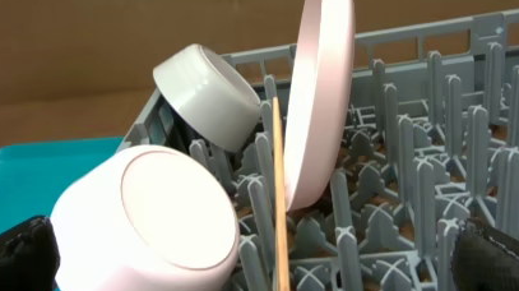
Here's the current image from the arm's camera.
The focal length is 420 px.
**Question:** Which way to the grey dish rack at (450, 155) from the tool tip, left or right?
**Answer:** right

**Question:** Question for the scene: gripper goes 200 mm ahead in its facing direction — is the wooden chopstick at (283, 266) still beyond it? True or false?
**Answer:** false

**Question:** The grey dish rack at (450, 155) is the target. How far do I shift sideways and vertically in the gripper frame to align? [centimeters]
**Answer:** right 17.5 cm and down 13.7 cm

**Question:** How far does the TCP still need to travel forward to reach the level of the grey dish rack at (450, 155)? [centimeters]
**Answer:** 23.9 cm

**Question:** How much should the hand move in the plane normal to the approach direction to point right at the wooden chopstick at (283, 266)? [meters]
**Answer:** right 0.019 m and down 0.136 m

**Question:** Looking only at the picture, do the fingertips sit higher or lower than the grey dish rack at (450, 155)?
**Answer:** lower

